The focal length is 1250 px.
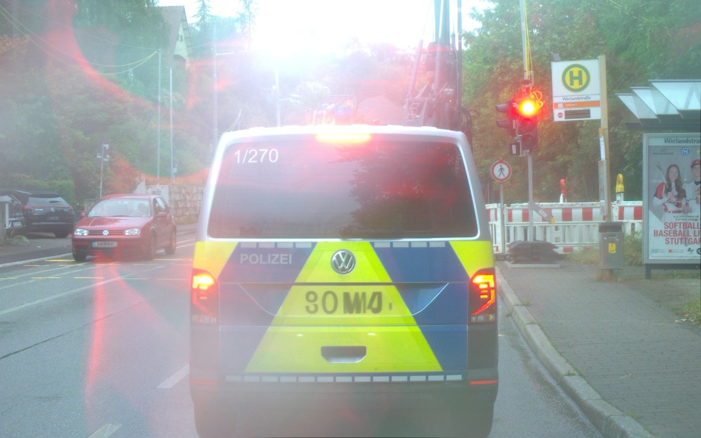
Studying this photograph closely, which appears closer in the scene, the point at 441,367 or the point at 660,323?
the point at 441,367

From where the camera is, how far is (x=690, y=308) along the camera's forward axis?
48.6 ft

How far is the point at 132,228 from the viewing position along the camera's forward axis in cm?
2686

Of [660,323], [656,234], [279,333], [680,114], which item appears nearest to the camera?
[279,333]

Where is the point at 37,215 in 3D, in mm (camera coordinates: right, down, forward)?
(-9002, 14, 36288)

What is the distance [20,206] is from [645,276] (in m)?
18.2

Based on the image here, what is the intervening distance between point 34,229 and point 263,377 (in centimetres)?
3066

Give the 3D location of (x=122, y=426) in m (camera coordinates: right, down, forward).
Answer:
(-1.52, 1.41, 8.41)

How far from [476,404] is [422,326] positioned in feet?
1.71

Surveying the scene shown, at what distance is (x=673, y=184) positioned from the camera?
18960 mm

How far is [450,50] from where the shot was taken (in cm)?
5704

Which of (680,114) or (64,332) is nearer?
(64,332)

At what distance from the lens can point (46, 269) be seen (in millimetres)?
23698

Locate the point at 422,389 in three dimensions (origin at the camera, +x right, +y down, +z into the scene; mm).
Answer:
(418, 969, 6991)

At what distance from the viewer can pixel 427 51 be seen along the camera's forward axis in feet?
189

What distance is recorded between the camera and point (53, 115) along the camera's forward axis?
30315 mm

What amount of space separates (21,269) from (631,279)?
11506 millimetres

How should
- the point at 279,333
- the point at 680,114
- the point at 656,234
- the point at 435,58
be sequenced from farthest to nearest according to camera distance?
1. the point at 435,58
2. the point at 656,234
3. the point at 680,114
4. the point at 279,333

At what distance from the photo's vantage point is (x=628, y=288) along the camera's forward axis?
701 inches

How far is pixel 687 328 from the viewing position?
516 inches

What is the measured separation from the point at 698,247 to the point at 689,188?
901mm

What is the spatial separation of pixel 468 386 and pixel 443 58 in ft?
168

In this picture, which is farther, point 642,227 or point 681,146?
point 642,227
